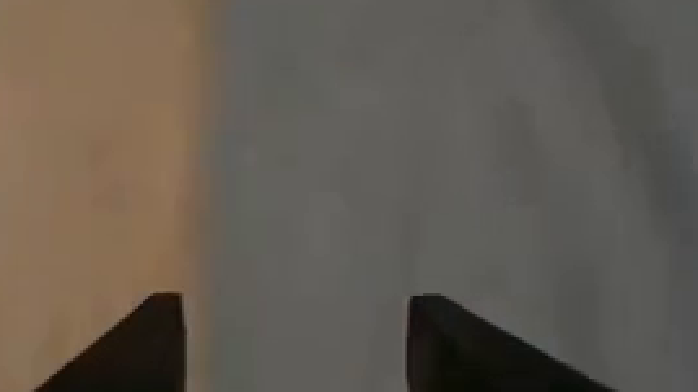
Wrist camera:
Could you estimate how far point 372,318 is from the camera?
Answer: around 10.3 in
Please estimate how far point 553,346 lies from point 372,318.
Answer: around 2.1 in
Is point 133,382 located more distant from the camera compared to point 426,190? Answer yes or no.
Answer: no
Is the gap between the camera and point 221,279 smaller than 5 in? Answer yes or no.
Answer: no
